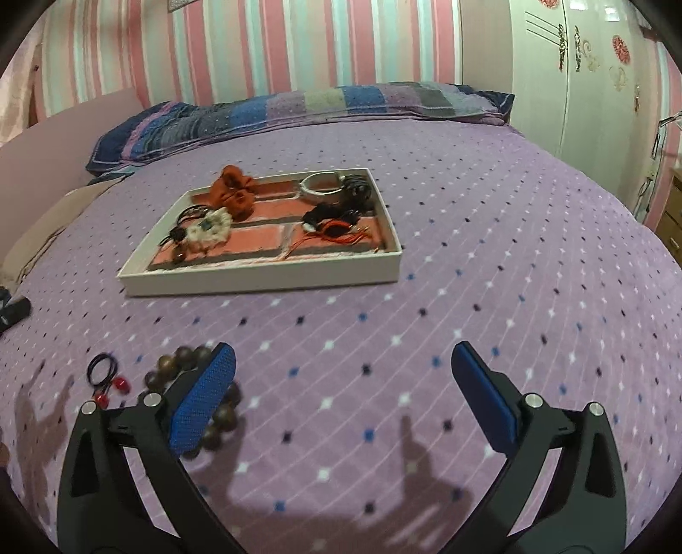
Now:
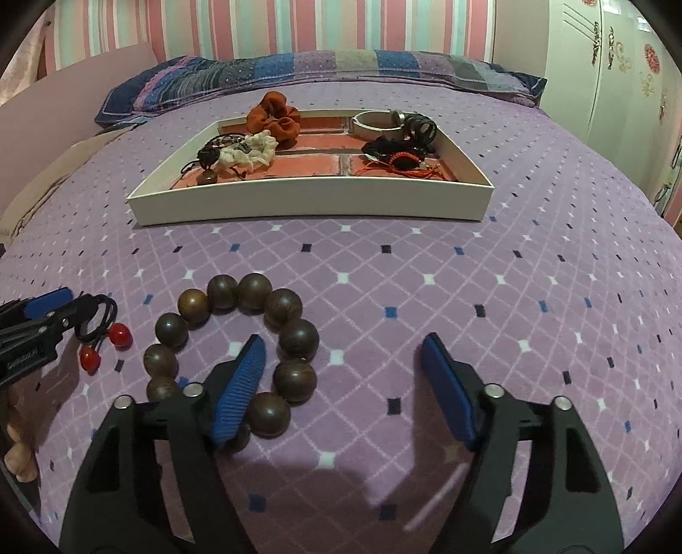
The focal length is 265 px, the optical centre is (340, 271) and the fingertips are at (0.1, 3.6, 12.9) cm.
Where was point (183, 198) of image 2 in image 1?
[159, 280]
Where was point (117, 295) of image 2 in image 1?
[116, 353]
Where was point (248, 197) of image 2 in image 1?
[205, 280]
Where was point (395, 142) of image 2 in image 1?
[333, 207]
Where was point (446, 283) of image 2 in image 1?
[343, 347]
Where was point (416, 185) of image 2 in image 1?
[329, 263]
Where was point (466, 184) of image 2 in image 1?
[373, 255]
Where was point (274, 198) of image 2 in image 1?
[224, 281]
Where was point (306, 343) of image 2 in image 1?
[230, 394]
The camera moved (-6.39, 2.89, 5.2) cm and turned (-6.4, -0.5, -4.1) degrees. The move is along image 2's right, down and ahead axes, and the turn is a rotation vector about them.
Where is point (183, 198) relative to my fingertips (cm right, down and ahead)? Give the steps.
In image 1: (159, 280)
Lens distortion: too large to triangulate
Estimated depth ≈ 18.6 cm
Right of the camera ≈ -13.0 cm
Down from the camera ≈ -6.0 cm
Offset = (right, down, depth) - fingertips = (-13.0, -6.0, 18.6) - (0.1, 3.6, 12.9) = (-13.1, -9.6, 5.7) cm
Is that point where the fingertips would close? no
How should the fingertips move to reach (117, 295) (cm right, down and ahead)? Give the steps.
In image 1: (116, 353)
Lens distortion: too large to triangulate
Estimated depth ≈ 14.7 cm
Right of the camera ≈ -17.0 cm
Down from the camera ≈ 1.8 cm
Offset = (right, down, depth) - fingertips = (-17.0, 1.8, 14.7) - (0.1, 3.6, 12.9) = (-17.1, -1.8, 1.8) cm
Is that point where the fingertips would close? no
